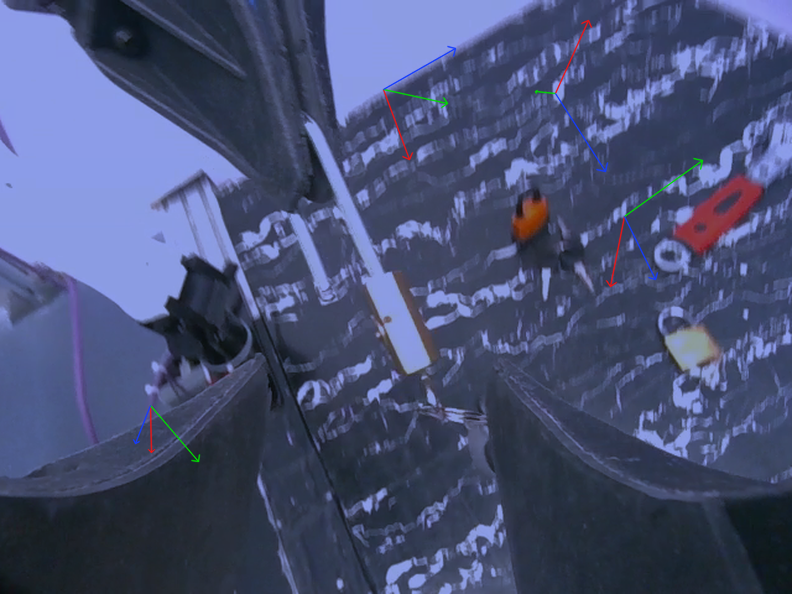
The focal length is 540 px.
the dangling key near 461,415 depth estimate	51 cm
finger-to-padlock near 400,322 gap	2 cm
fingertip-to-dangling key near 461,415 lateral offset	8 cm to the right
